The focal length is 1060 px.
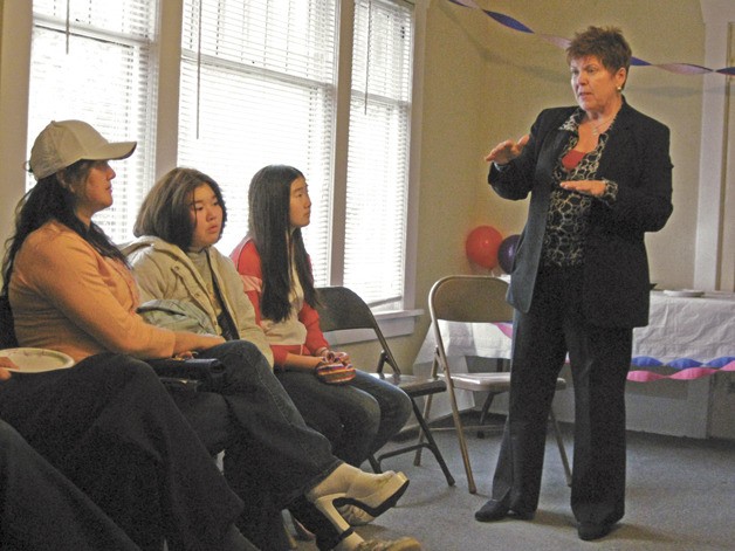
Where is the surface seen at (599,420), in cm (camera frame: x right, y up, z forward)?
(75, -47, 340)

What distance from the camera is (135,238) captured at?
10.9 ft

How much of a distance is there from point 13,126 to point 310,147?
1.68 m

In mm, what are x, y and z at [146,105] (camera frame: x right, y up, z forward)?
(-772, 594, 3697)

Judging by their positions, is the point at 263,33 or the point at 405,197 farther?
the point at 405,197

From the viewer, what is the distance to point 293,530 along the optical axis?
136 inches

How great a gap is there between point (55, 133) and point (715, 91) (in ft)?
12.4

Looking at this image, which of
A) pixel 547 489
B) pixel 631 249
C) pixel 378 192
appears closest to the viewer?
pixel 631 249

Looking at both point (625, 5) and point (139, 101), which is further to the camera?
point (625, 5)

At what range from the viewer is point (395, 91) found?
5.23m

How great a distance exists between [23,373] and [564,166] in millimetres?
1857

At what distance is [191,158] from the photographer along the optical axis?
394cm

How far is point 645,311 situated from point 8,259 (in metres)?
1.93

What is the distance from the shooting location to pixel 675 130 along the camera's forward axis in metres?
5.48

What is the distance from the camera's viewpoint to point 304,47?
454 centimetres

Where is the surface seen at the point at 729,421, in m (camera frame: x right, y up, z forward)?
(1.77, -0.72, 5.17)

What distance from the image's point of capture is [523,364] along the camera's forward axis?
11.5 ft

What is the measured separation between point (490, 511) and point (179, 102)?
1819 mm

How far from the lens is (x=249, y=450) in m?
2.72

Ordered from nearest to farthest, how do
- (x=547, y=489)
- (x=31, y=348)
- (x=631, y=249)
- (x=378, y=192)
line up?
(x=31, y=348) → (x=631, y=249) → (x=547, y=489) → (x=378, y=192)

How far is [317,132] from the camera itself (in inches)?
185

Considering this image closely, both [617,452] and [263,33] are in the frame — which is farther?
[263,33]

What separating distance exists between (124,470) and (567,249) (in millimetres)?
1675
